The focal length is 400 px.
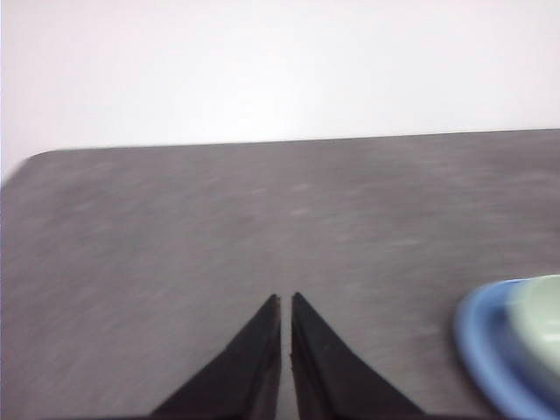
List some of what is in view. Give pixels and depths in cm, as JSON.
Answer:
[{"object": "plate", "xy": [481, 349], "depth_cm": 32.6}]

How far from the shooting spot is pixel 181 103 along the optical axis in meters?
0.684

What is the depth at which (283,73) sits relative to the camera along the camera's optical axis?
2.268 ft

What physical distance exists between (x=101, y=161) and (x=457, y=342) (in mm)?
589

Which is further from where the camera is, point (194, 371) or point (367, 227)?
point (367, 227)

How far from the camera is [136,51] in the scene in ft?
2.061

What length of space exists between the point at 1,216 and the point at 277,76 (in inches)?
18.21

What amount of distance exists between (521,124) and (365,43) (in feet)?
1.315

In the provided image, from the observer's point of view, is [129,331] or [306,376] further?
[129,331]

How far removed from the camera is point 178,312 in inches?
14.77

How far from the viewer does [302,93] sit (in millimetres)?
716

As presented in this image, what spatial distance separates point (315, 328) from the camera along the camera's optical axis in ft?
0.322

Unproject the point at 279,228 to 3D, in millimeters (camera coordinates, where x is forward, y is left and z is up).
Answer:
(504, 9, -23)

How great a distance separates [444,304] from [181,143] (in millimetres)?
521

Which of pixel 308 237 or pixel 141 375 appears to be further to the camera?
pixel 308 237

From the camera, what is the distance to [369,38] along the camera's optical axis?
69.0cm

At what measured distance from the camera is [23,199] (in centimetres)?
55.2

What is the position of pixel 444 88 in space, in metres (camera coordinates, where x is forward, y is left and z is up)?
(0.765, -0.302, 0.234)
